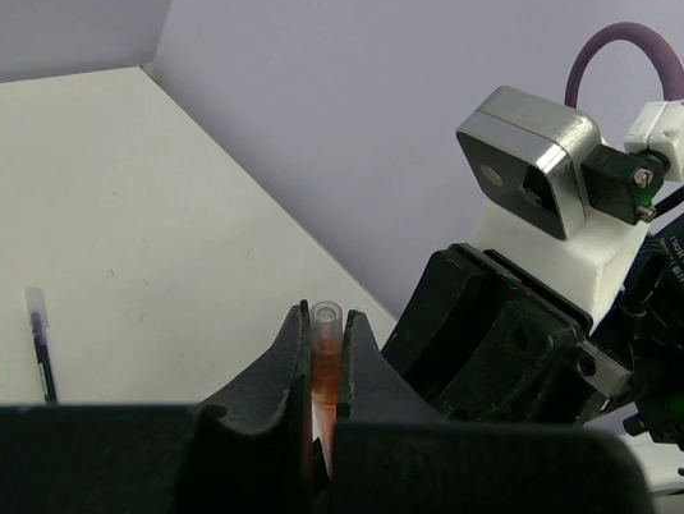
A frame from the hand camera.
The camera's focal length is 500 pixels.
<question>Looking at this photo, what's the depth of pixel (x=381, y=113)? Use centimeters. Tell me briefly.</question>
<answer>It's roughly 68.5 cm from the lens.</answer>
<question>So how far away from us is pixel (x=343, y=187) in this picture? Use centimeters. Tell me briefly.</question>
<answer>About 76.1 cm from the camera.</answer>
<question>Pixel (x=193, y=35) is less than 100 cm from camera, true? Reply YES or NO.</question>
<answer>YES</answer>
<question>How far is pixel (x=381, y=113) to pixel (x=343, y=187)? Use centimeters. Tell me briefly.</question>
<answer>~13.0 cm</answer>
